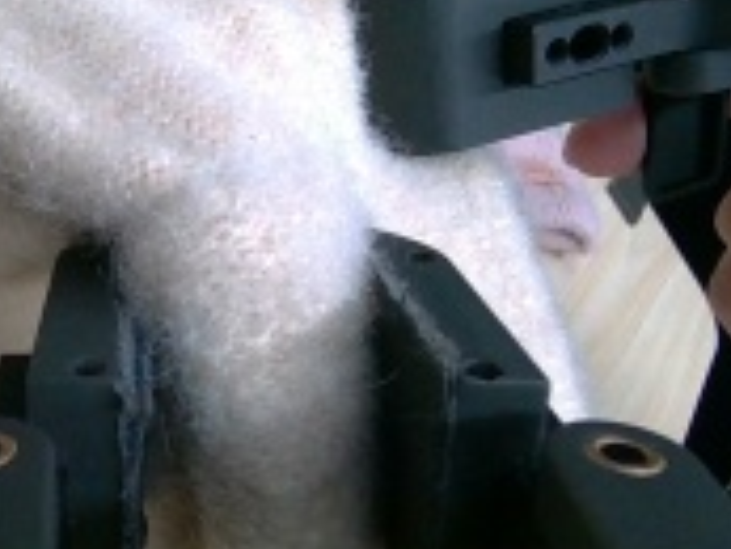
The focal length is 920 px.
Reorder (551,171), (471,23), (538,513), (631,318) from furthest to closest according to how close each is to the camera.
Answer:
(631,318) → (551,171) → (471,23) → (538,513)

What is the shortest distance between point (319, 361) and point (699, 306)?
0.427 meters

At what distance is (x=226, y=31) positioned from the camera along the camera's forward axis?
3.60 inches

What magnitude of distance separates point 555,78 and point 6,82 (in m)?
0.074

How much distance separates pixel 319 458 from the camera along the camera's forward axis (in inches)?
3.34

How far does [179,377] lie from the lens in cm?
8.3

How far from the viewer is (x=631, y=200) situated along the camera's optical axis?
0.463 meters

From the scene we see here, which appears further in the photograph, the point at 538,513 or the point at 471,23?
the point at 471,23

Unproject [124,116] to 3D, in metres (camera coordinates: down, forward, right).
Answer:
(-0.015, 0.083, -0.023)

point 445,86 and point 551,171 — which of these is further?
point 551,171

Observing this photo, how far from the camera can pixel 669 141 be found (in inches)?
6.93

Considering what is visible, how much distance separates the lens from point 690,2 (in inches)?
5.09

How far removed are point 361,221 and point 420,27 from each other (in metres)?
0.036

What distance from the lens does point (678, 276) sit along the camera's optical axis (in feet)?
1.561

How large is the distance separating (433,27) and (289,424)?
60 millimetres

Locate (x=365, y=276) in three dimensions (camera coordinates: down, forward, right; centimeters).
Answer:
(0.0, 9.1, 0.0)

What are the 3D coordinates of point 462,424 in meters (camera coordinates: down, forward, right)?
(0.012, 0.074, 0.007)

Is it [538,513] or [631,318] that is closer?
[538,513]

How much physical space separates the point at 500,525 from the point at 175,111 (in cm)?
4.6

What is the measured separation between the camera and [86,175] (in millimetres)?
82

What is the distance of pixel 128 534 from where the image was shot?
0.240 feet

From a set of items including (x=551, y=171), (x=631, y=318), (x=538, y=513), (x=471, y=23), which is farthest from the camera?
(x=631, y=318)
